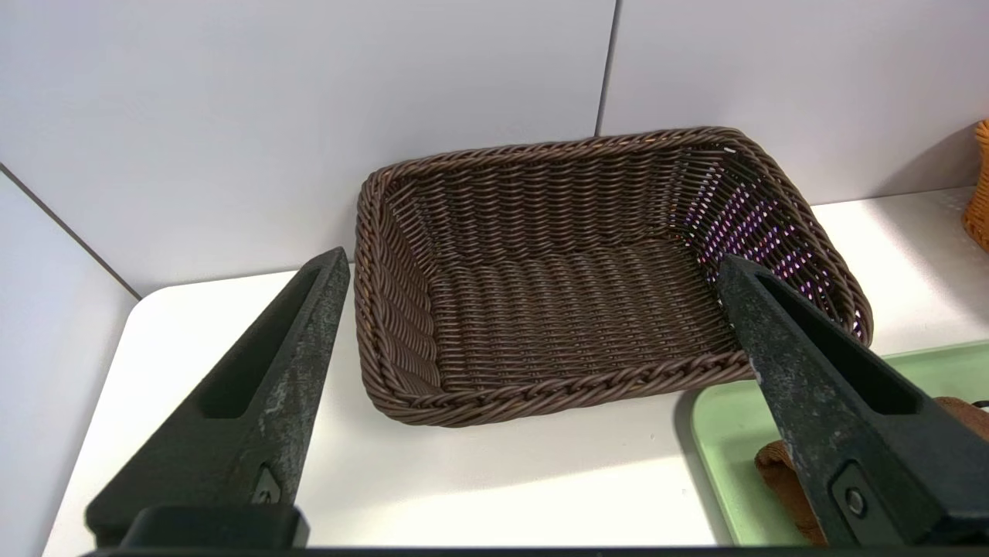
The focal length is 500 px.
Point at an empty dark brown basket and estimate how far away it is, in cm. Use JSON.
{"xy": [541, 391], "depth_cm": 26.2}
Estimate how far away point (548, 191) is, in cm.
38.6
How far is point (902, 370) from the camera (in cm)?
36.5
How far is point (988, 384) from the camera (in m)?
0.357
